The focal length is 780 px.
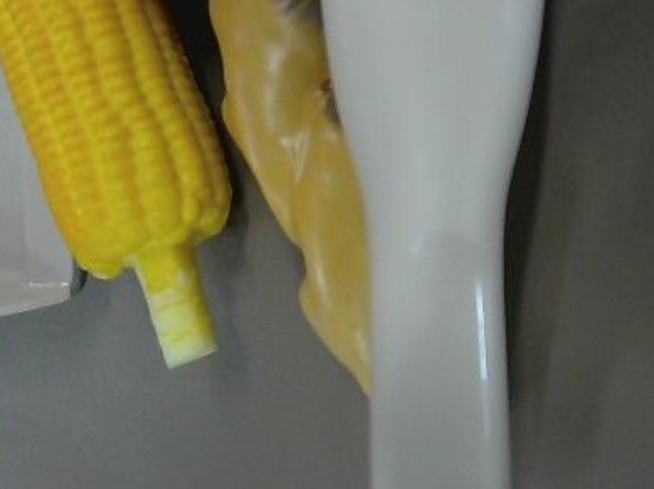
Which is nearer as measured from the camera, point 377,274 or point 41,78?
point 377,274

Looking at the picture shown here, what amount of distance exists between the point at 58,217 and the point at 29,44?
46 mm

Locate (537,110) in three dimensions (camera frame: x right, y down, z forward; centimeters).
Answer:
(4.7, -3.0, 17.1)

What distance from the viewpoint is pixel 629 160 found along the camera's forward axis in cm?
16.1

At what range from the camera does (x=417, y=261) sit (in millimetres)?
130

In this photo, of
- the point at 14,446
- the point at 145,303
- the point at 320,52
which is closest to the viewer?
the point at 320,52

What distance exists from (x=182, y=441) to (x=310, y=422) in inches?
2.33

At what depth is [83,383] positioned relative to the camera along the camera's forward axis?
299 mm

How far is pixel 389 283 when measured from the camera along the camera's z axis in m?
0.133

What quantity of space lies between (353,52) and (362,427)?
122mm

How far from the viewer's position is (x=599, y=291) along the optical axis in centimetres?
17.1

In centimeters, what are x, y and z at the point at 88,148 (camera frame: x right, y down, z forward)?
(-6.1, -2.5, 20.2)

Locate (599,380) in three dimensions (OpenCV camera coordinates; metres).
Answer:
(0.062, 0.031, 0.175)

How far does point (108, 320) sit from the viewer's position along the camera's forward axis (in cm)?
28.3

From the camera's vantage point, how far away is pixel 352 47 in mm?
132

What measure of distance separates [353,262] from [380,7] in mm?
54

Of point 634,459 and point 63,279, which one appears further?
point 63,279

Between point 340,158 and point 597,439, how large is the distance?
88 mm

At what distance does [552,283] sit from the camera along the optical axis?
0.582 ft

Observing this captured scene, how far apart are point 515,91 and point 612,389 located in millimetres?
79

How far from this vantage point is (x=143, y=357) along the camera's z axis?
27.5 centimetres

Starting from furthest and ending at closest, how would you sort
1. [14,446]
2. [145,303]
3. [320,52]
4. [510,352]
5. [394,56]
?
[14,446], [145,303], [510,352], [320,52], [394,56]

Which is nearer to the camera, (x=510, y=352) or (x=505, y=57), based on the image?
(x=505, y=57)
